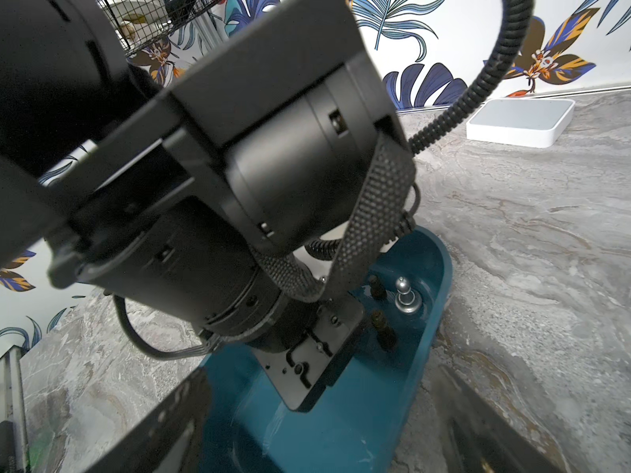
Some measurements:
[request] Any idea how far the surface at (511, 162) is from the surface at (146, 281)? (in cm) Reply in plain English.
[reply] Roughly 40.2 centimetres in a straight line.
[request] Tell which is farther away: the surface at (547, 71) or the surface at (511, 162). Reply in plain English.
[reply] The surface at (547, 71), I'd say.
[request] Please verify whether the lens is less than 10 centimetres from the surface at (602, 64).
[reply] no
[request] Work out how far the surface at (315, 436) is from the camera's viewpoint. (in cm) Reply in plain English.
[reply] It's about 22.1 centimetres away.
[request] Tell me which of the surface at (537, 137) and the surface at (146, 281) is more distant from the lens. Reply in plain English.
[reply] Probably the surface at (537, 137).
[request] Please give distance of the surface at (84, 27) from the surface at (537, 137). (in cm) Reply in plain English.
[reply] I get 42.7 centimetres.
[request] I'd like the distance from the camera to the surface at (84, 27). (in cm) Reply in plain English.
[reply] Roughly 8.9 centimetres from the viewpoint.
